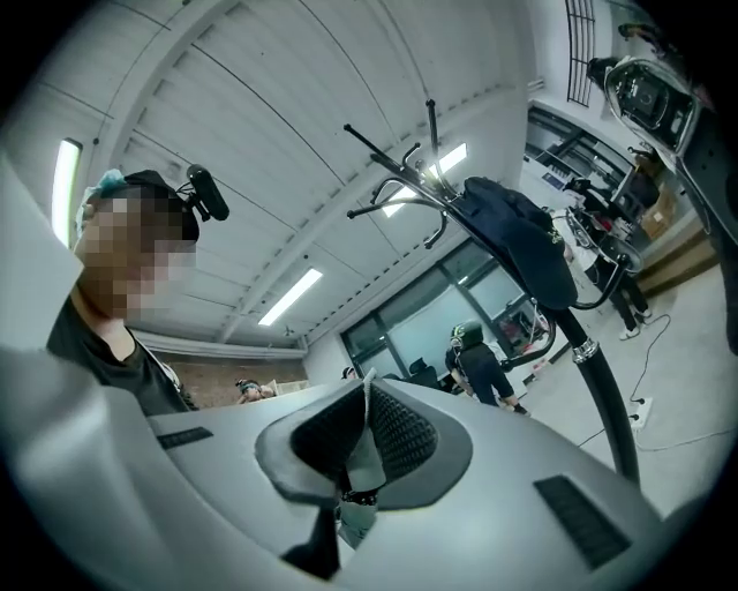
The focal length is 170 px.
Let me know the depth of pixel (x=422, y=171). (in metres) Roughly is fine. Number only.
0.3
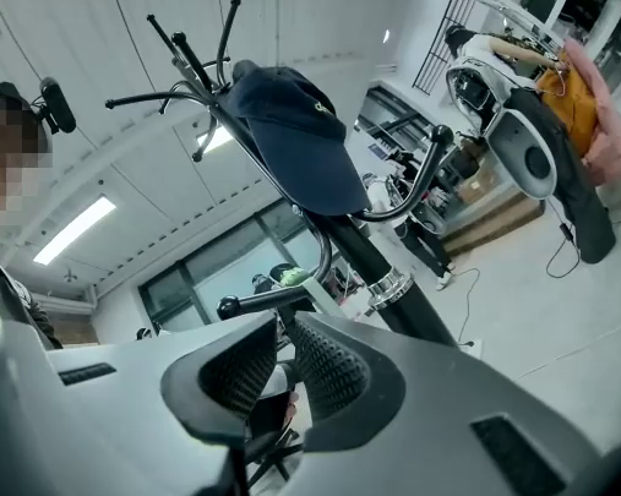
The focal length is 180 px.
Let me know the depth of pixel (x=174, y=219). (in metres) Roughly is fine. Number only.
2.4
